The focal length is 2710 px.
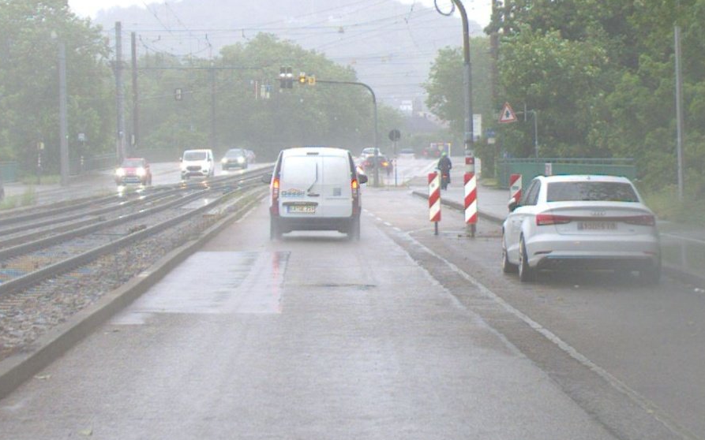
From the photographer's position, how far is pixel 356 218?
51218mm

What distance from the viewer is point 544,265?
34811mm

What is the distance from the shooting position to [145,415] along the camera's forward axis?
15871mm

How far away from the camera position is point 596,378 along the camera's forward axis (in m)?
19.0

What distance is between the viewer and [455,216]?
56982mm

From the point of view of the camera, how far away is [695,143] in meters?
72.7

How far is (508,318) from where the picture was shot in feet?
86.4

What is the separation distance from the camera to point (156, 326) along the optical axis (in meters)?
24.5
